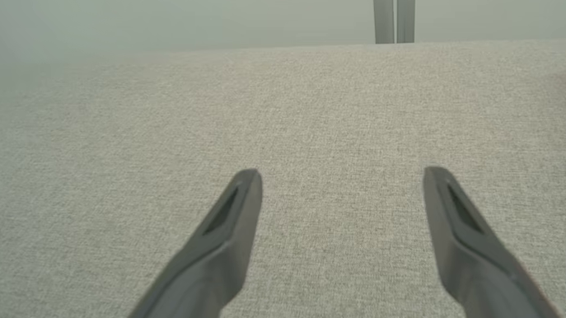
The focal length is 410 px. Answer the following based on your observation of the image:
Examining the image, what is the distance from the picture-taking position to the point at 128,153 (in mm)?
332

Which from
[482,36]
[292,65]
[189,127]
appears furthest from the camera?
[482,36]

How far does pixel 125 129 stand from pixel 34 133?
0.317 ft

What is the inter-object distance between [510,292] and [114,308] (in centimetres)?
21.1

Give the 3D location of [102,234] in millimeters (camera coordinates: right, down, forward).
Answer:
(-113, 47, 267)

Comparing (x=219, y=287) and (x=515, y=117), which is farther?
(x=515, y=117)

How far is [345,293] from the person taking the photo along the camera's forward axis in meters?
0.20

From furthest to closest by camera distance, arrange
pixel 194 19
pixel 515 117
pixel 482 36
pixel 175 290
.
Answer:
pixel 194 19 > pixel 482 36 > pixel 515 117 > pixel 175 290

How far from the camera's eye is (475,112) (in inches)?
11.61

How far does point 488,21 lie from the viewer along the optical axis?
68.5 cm

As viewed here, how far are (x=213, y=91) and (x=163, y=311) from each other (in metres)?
0.34

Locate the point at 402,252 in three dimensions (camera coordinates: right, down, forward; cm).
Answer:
(6.3, 5.0, 21.2)

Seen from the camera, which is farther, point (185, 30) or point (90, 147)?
point (185, 30)

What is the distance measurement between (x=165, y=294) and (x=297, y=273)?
150 millimetres

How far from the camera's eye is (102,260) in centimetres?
25.1

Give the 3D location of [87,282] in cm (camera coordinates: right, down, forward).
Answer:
(-11.0, 7.0, 24.1)

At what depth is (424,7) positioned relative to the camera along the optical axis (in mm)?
702

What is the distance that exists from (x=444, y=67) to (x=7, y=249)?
371 millimetres

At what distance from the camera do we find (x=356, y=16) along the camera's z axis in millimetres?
743

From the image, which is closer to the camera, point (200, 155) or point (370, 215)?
point (370, 215)

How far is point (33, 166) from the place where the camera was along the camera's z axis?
13.62 inches

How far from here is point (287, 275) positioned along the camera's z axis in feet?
0.71

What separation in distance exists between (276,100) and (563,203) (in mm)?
232
